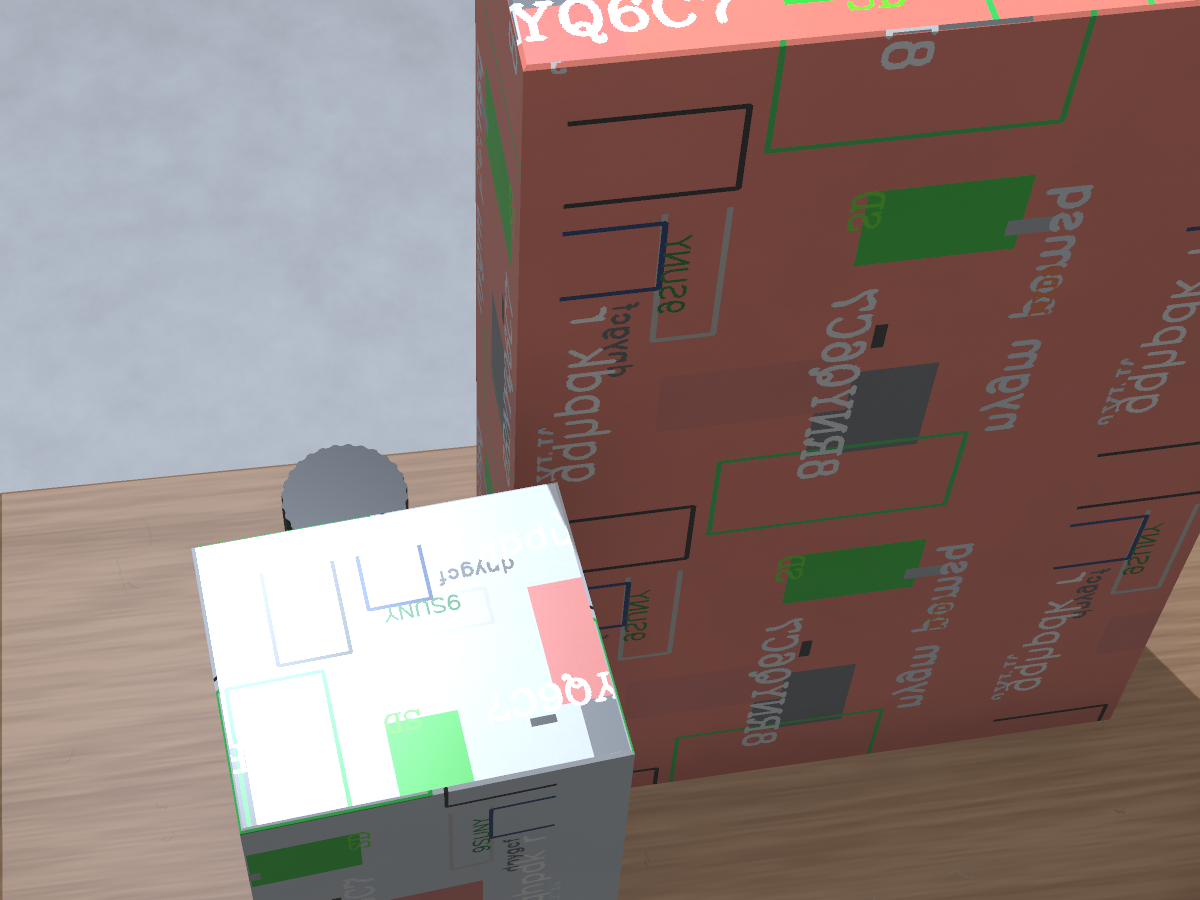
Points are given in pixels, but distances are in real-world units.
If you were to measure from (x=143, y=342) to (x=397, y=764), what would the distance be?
4.650 feet

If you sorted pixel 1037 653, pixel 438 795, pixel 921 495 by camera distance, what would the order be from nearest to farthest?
1. pixel 438 795
2. pixel 921 495
3. pixel 1037 653

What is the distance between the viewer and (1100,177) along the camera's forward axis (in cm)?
46.0

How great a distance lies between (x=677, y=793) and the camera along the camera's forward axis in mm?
655

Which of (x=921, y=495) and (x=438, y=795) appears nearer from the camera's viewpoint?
(x=438, y=795)

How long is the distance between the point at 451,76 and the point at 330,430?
0.402 m

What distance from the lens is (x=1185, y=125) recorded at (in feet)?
1.479

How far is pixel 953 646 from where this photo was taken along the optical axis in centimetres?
61.8

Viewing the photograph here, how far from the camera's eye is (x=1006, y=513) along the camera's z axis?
0.564 metres

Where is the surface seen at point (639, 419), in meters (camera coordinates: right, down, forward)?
(0.009, -0.007, 0.501)

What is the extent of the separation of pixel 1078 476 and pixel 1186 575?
0.168 meters

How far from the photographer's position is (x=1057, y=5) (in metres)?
0.420

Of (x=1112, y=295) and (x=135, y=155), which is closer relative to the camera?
(x=1112, y=295)

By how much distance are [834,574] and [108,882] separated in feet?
0.743

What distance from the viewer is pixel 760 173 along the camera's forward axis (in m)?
0.440

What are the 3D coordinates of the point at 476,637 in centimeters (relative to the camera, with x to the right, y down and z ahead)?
(-2.5, 3.9, 45.8)

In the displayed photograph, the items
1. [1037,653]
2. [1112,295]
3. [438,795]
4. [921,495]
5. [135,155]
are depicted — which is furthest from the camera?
[135,155]

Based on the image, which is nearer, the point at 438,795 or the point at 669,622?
the point at 438,795

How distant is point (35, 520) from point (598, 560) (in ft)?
0.765

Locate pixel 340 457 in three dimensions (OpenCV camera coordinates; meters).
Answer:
(-0.082, 0.002, 0.700)

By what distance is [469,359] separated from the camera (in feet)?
5.955

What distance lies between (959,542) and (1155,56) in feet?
0.565

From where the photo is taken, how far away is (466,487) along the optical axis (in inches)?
28.10
